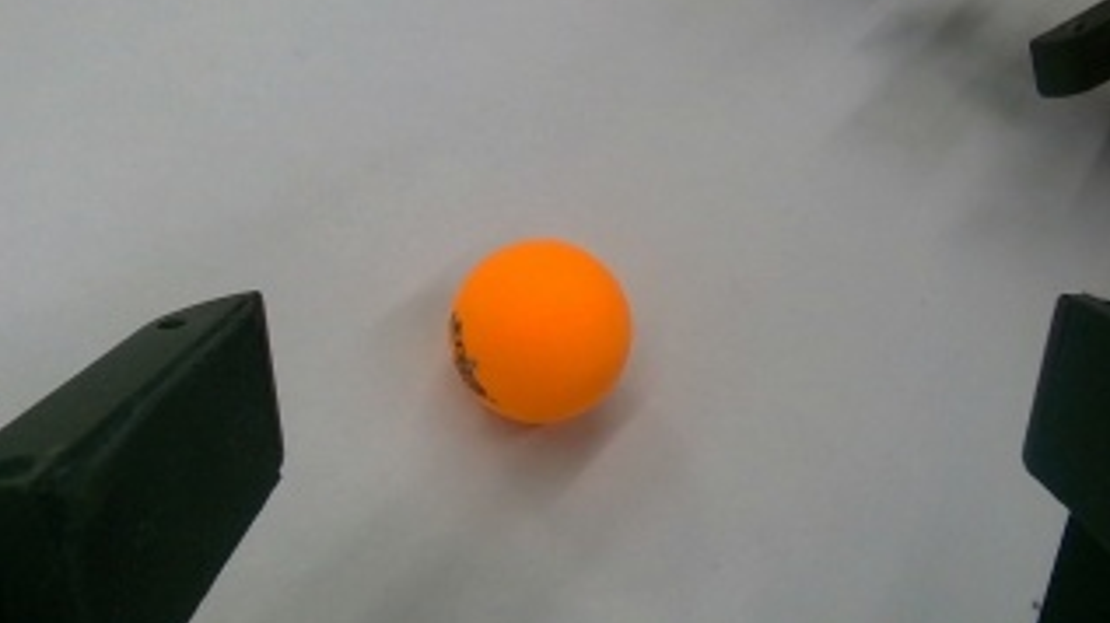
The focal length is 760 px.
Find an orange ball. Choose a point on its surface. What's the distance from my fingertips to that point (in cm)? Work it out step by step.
Where the fingertips would meet: at (638, 321), depth ≈ 11.2 cm
Orange ball: at (540, 316), depth ≈ 15.4 cm
Forward = object depth − fingertip depth = 15.4 − 11.2 = 4.2 cm
Right of the fingertips ≈ -1.6 cm
Down from the fingertips ≈ 0.0 cm
Straight-line distance = √(forward² + right² + down²) = √(4.2² + (-1.6)² + 0.0²) = 4.5 cm
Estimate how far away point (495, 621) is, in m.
0.153
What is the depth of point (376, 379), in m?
0.176
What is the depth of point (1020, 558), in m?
0.188
